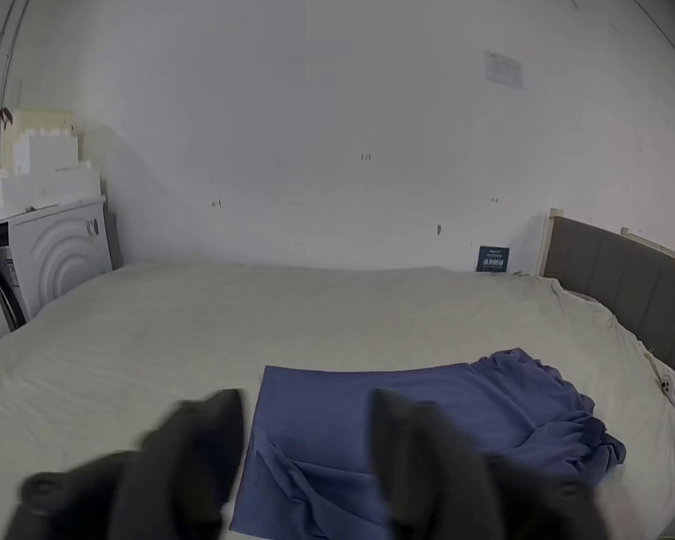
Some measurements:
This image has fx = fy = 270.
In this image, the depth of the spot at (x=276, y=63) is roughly 918 millimetres.
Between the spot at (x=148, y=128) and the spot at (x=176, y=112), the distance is 172 millimetres.
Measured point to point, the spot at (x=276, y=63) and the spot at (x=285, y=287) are 938 millimetres apart.
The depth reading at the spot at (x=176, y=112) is 965 millimetres.
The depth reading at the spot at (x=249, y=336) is 601 millimetres.
